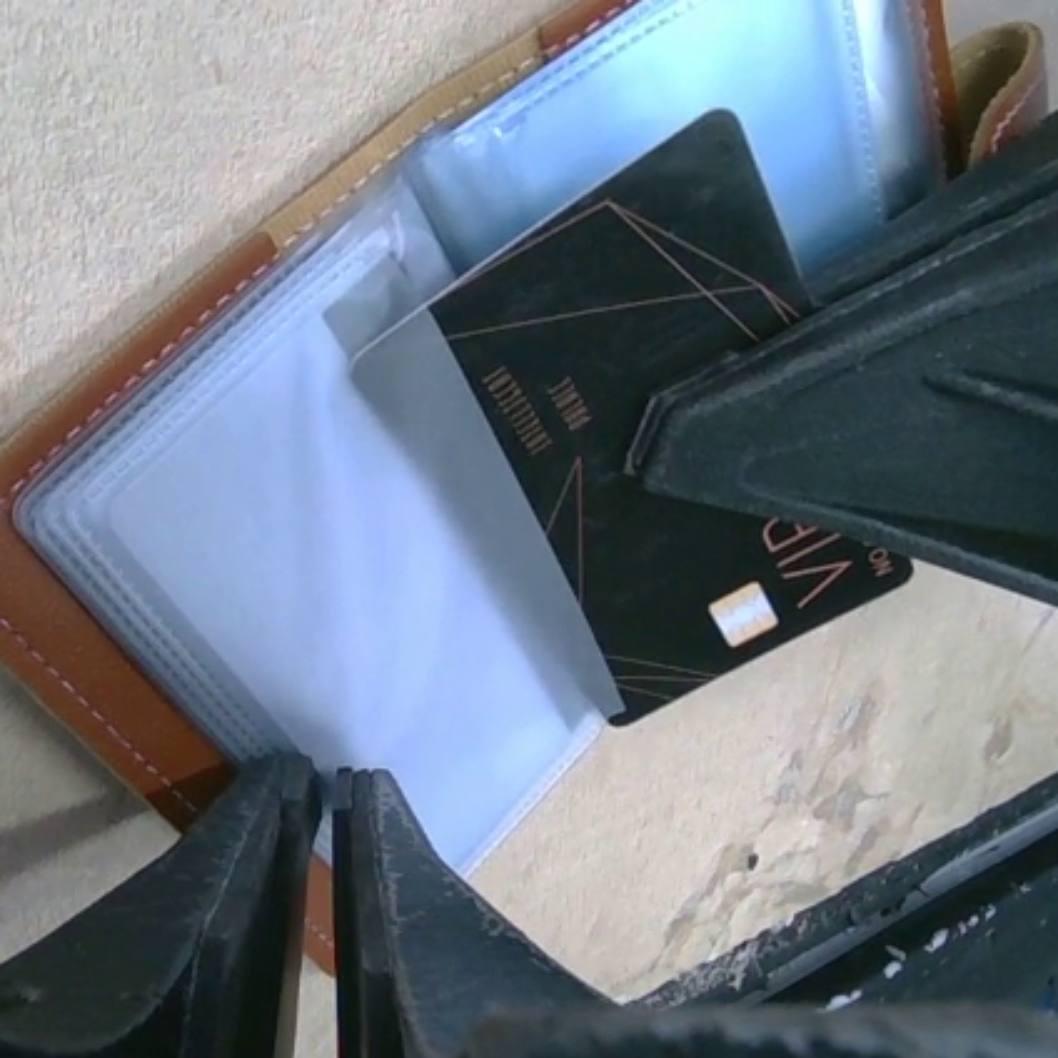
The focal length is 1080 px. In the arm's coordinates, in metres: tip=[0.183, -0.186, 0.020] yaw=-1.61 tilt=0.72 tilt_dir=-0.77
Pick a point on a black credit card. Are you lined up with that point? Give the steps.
Black credit card: at (647, 303)
Where the gripper would land if lowered straight down: (270, 742)
Error right in the image ≈ 0.041 m
Error up in the image ≈ 0.064 m
Image right, in the arm's axes = (cos(yaw), sin(yaw)) = (cos(-1.61), sin(-1.61)) = (-0.039, -0.999)
Image up, in the arm's axes = (-sin(yaw), cos(yaw)) = (0.999, -0.039)
Move = error right × image right + error up × image up = 0.041 × (-0.039, -0.999) + 0.064 × (0.999, -0.039) = (0.062, -0.043) m
Goal = tip + move = (0.183, -0.186) + (0.062, -0.043) = (0.245, -0.229) m
Distance to move = √(0.062² + (-0.043)²) = 0.075 m
Lined up (within 0.02 m)? 0.075 ≥ 0.02, so no
